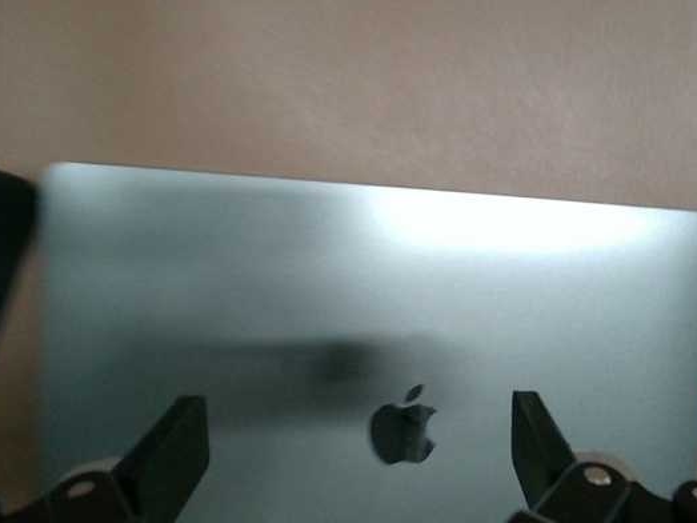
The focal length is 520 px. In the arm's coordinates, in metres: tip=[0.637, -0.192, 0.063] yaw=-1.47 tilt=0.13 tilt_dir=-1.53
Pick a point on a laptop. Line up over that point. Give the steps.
Laptop: pixel (320, 308)
Going straight down, the gripper lands at: (352, 335)
Error right in the picture ≈ -0.014 m
Error up in the picture ≈ 0.012 m
Picture right, in the arm's axes = (cos(yaw), sin(yaw)) = (cos(-1.47), sin(-1.47)) = (0.101, -0.995)
Picture up, in the arm's axes = (-sin(yaw), cos(yaw)) = (0.995, 0.101)
Move = error right × picture right + error up × picture up = -0.014 × (0.101, -0.995) + 0.012 × (0.995, 0.101) = (0.011, 0.015) m
New position = tip + move = (0.637, -0.192) + (0.011, 0.015) = (0.648, -0.177) m
Length of the move = √(0.011² + 0.015²) = 0.019 m
Lined up to begin with (within 0.02 m)? 0.019 < 0.02, so yes
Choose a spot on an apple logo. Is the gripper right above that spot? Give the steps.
Apple logo: pixel (397, 426)
Going straight down, the gripper lands at: (352, 335)
Error right in the picture ≈ 0.019 m
Error up in the picture ≈ -0.044 m
Picture right, in the arm's axes = (cos(yaw), sin(yaw)) = (cos(-1.47), sin(-1.47)) = (0.101, -0.995)
Picture up, in the arm's axes = (-sin(yaw), cos(yaw)) = (0.995, 0.101)
Move = error right × picture right + error up × picture up = 0.019 × (0.101, -0.995) + (-0.044) × (0.995, 0.101) = (-0.042, -0.023) m
New position = tip + move = (0.637, -0.192) + (-0.042, -0.023) = (0.595, -0.215) m
Length of the move = √((-0.042)² + (-0.023)²) = 0.048 m
Lined up (within 0.02 m)? 0.048 ≥ 0.02, so no
